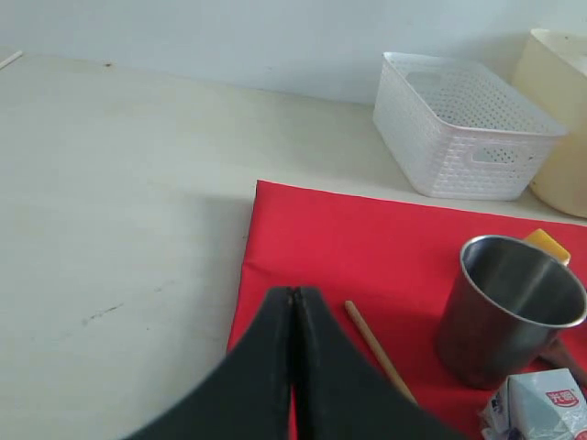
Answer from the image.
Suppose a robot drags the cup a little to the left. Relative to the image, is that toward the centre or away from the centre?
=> toward the centre
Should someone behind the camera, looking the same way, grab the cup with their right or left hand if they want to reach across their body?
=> left
